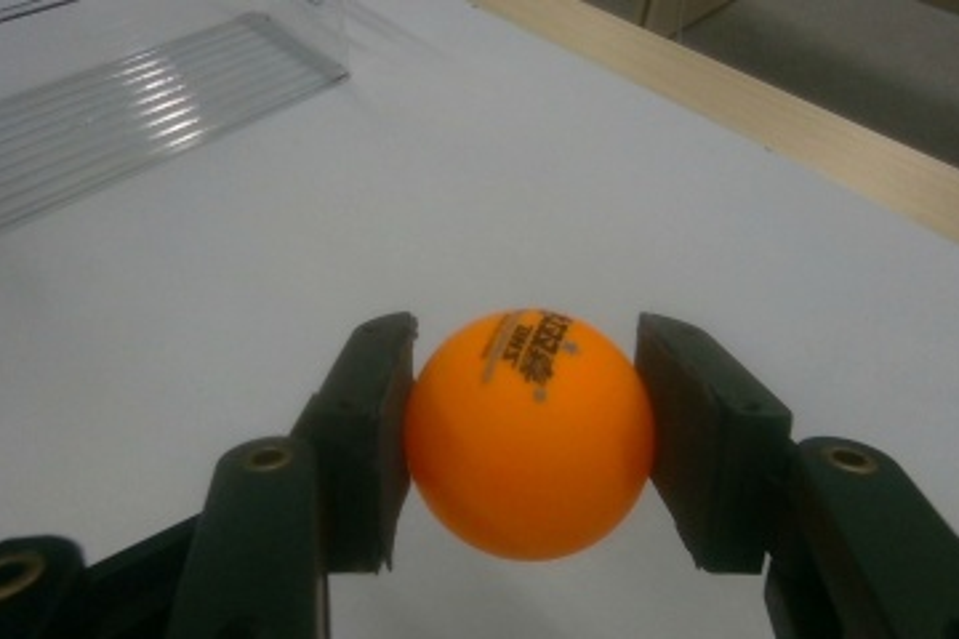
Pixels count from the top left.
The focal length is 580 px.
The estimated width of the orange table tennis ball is 1.3 inches.
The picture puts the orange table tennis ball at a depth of 2.7 inches.
